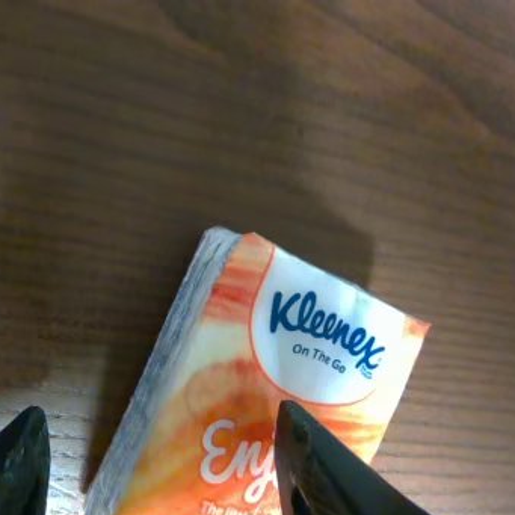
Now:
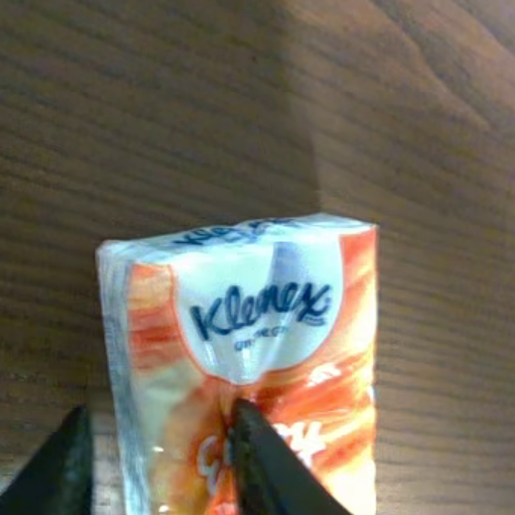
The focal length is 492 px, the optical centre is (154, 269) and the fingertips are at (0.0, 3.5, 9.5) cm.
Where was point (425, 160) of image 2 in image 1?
[469, 197]
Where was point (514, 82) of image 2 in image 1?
out of view
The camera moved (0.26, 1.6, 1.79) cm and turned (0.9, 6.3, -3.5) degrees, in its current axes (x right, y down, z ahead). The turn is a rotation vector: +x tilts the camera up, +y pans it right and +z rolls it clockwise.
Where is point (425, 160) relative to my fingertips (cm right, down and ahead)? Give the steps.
Match in image 1: (469, 197)
Lens distortion: small
With the camera's turn undone = (469, 197) rotated by (-0.9, -6.3, 3.5) degrees = (400, 226)
Parallax in y = 226 - 160 = 66 px
Pixels from centre = 226 - 269 = -43 px
Depth = (focal length · move down - pixels from centre · move ahead) / parallax = (492 · 1.6 - (-43) · 1.79) / 66 = (787.2 - (-76.97)) / 66 = 864.17 / 66 = 13.1 cm
Right of the camera = (x - centre x) · depth / focal length = (425 - 154) · 13.1 / 492 = 7.2 cm
Down from the camera = (y - centre y) · depth / focal length = (160 - 269) · 13.1 / 492 = -2.9 cm
From the fingertips = (right, down, depth) - fingertips = (7.2, -2.9, 13.1) - (0.0, 3.5, 9.5) = (7.2, -6.4, 3.6) cm
Is that point where the fingertips would close? no
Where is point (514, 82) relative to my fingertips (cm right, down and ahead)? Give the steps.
Match in image 1: out of view, so can't triangulate
Estimated depth ≈ 13.9 cm
Right of the camera ≈ 10.3 cm
Down from the camera ≈ -5.4 cm
From the fingertips = (right, down, depth) - fingertips = (10.3, -5.4, 13.9) - (0.0, 3.5, 9.5) = (10.3, -8.9, 4.4) cm
Is that point where the fingertips would close? no
